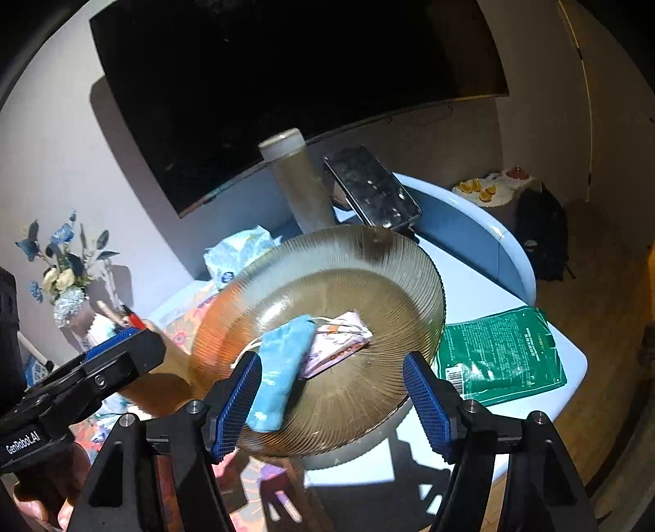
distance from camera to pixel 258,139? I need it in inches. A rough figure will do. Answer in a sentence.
Measured from the camera, pixel 258,139 is 14 in away.

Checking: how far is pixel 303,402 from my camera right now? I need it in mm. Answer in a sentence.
Pixel 303,402 appears at a camera distance of 241 mm.

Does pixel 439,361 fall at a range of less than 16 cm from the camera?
no

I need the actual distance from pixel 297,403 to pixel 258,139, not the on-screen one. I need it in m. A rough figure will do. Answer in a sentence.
Going straight from pixel 297,403 to pixel 258,139 covers 0.41 m.

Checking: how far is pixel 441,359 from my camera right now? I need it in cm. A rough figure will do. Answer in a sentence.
From the viewpoint of this photo, pixel 441,359 is 21 cm away.

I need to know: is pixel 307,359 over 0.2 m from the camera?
yes

